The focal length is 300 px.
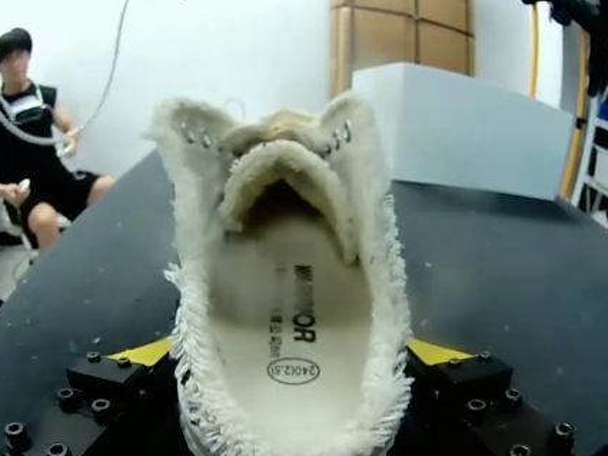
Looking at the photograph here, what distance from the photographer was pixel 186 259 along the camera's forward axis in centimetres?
9.0

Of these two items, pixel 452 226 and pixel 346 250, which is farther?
pixel 452 226

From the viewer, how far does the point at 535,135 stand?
12.30 inches

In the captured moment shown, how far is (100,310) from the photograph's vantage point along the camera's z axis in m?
0.135

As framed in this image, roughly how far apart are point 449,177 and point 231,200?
31.3 centimetres

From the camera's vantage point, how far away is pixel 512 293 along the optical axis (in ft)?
0.538

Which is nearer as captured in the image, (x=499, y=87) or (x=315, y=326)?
(x=315, y=326)

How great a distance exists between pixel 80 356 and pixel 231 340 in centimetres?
8.3

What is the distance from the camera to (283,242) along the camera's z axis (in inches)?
6.01

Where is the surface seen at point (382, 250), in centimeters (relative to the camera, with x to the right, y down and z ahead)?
(2.4, 0.7, 9.1)

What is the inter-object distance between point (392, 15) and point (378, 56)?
0.829 feet

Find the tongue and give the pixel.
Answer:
(279, 175)

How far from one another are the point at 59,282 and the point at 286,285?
0.512 ft

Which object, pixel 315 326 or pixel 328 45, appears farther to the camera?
pixel 328 45

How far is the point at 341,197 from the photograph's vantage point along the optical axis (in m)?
0.130

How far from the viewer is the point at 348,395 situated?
3.15 inches

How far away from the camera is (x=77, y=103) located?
1263 millimetres

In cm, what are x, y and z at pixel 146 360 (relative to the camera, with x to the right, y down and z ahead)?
(-4.8, 4.0, 7.7)
